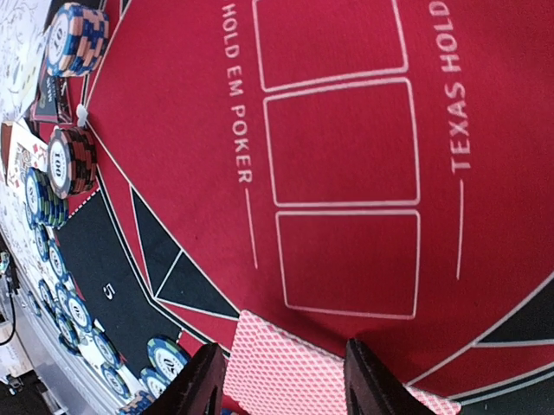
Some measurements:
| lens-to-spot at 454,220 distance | 0.072 m |
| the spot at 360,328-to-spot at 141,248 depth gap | 0.043 m |
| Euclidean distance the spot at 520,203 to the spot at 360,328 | 0.064 m |
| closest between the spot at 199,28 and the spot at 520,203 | the spot at 520,203 |
